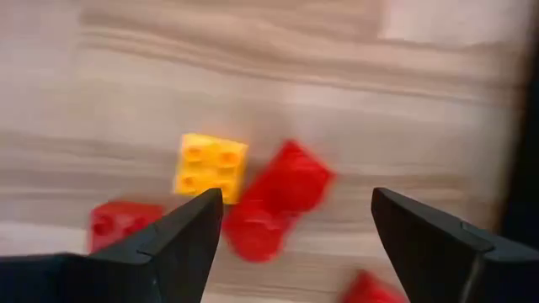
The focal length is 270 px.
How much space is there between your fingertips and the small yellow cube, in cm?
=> 5.4
